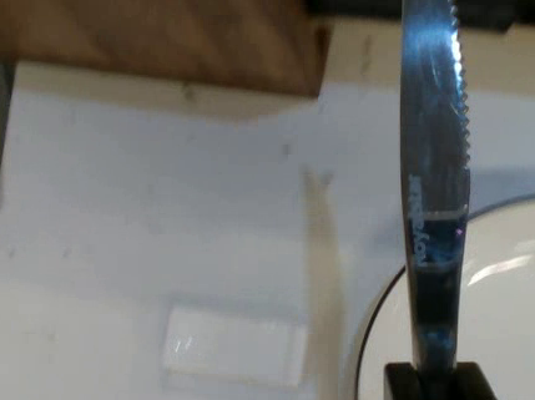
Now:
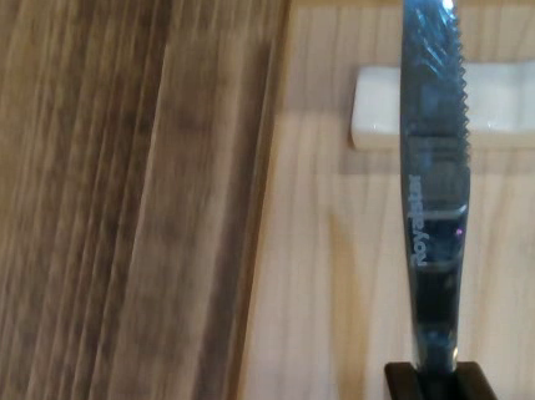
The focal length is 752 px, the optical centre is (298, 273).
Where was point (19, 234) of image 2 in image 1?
out of view
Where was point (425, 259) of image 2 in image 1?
moved
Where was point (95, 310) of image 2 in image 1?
out of view
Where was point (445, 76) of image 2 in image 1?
moved
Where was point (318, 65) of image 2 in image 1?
out of view
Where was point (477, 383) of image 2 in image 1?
on the gripper
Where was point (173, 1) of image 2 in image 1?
out of view
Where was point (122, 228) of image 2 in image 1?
out of view
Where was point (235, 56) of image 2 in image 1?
out of view
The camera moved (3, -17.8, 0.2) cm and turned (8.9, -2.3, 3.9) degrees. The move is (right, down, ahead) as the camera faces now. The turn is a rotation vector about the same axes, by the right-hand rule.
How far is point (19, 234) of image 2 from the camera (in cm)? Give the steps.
Match in image 1: out of view, so can't triangulate
Estimated depth ~ 33.1 cm
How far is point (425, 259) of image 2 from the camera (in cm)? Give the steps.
Match in image 1: it moved, so can't triangulate
Estimated depth ~ 16.0 cm
